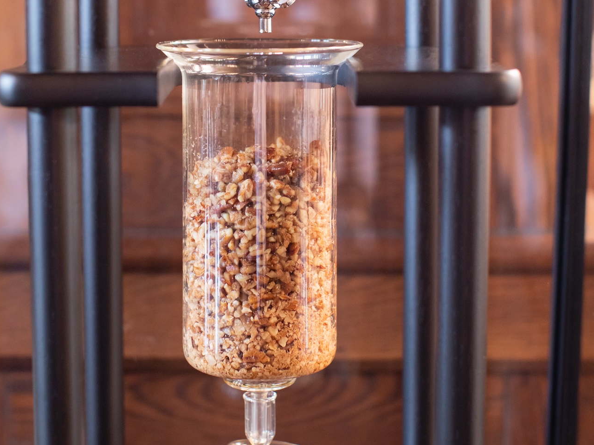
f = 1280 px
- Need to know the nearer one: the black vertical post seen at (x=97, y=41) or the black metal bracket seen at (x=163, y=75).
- the black metal bracket
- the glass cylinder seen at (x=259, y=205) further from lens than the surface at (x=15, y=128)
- no
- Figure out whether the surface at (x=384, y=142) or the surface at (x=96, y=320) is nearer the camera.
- the surface at (x=96, y=320)
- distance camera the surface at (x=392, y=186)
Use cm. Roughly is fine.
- 111 cm
